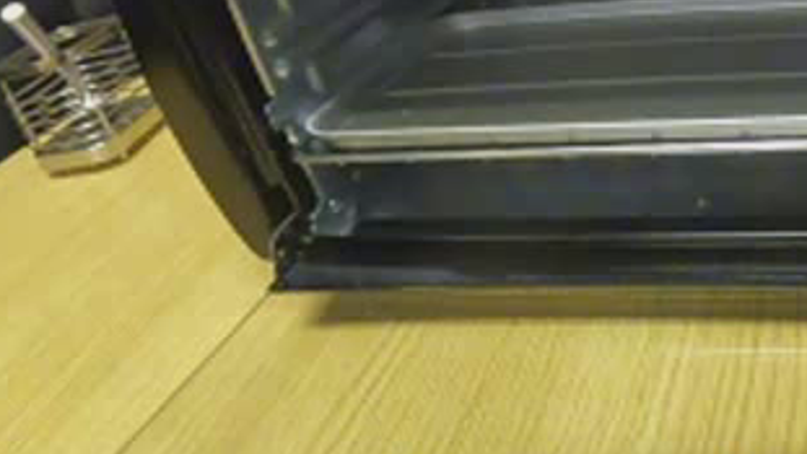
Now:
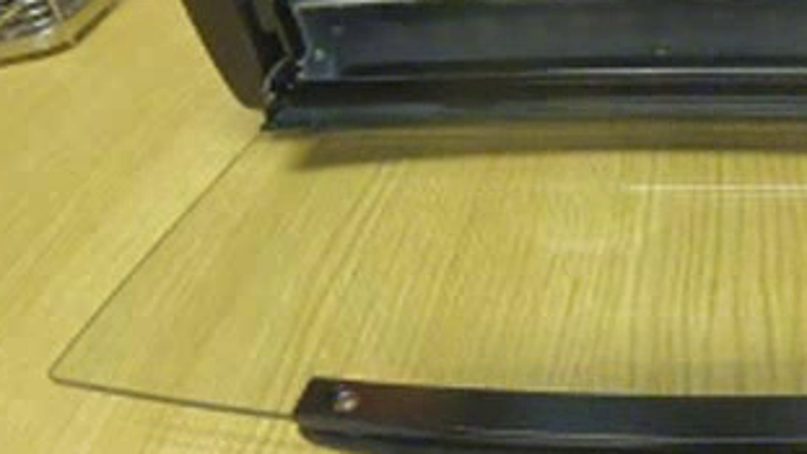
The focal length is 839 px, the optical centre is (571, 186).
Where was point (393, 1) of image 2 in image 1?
[397, 159]
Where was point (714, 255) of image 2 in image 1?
[737, 450]
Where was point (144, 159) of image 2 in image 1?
[169, 300]
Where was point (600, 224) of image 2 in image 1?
[617, 408]
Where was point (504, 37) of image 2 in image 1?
[527, 196]
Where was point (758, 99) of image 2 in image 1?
[801, 263]
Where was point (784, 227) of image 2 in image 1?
out of view
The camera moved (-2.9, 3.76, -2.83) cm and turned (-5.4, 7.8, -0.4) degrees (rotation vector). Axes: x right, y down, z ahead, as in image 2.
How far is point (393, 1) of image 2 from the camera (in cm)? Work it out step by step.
Match in image 1: (397, 159)
Lens distortion: too large to triangulate
Depth ≈ 30.9 cm
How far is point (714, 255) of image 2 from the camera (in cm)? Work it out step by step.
Match in image 1: (737, 450)
Lens distortion: too large to triangulate
Depth ≈ 25.4 cm
